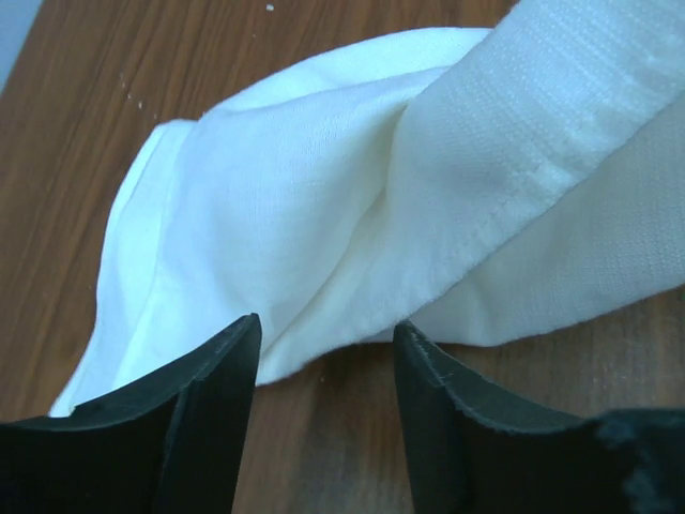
- What is the depth value of the folded napkin located at (301, 205)? (in m) Format: JSON
- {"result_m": 0.149}
- Let me know the depth of the bench located at (87, 161). (in m) Format: JSON
- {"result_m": 0.286}
- How far into the scene is the spot at pixel (259, 215), counting from the camera? (in m) Format: JSON
- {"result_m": 0.157}
- Estimate the distance between the camera and the spot at pixel (608, 284). (in m) Format: JSON
- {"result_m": 0.121}
